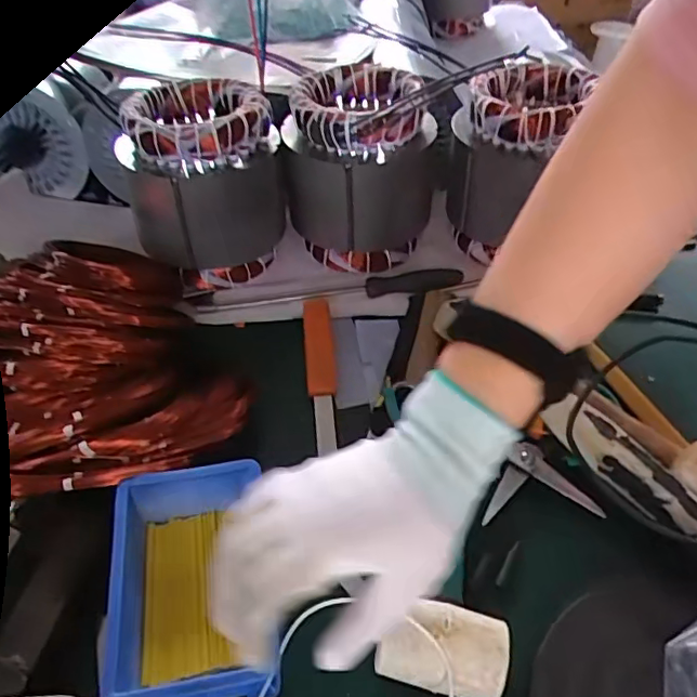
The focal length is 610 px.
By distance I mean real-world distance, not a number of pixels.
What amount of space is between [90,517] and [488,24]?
129.0cm

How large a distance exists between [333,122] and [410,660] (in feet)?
1.464

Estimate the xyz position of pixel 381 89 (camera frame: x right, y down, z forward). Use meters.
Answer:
(0.036, -0.282, 0.662)

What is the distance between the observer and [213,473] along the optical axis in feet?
1.401

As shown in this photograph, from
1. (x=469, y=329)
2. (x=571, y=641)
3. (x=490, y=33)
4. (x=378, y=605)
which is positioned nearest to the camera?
(x=378, y=605)

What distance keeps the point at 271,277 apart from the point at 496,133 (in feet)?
0.914

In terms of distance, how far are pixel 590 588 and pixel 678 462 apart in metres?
0.121

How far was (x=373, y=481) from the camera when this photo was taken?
310 mm

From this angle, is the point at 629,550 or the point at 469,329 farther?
the point at 469,329

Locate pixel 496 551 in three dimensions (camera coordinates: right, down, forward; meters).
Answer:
(0.105, 0.144, 0.433)

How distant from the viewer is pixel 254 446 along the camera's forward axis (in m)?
0.509

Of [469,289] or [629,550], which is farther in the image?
[469,289]

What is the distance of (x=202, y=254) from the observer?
61.6 cm

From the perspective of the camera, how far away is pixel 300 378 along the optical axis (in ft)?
1.831

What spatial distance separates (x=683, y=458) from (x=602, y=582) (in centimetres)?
11.6

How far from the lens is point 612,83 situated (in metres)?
0.288

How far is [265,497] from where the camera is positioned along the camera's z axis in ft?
1.048

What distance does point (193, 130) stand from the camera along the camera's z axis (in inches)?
21.17

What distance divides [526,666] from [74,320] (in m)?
0.420

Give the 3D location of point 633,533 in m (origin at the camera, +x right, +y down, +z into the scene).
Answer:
(0.209, 0.135, 0.446)

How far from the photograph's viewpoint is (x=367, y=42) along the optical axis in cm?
78.3

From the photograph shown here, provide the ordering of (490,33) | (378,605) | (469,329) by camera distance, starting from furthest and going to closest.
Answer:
(490,33), (469,329), (378,605)

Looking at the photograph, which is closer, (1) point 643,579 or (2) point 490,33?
(1) point 643,579
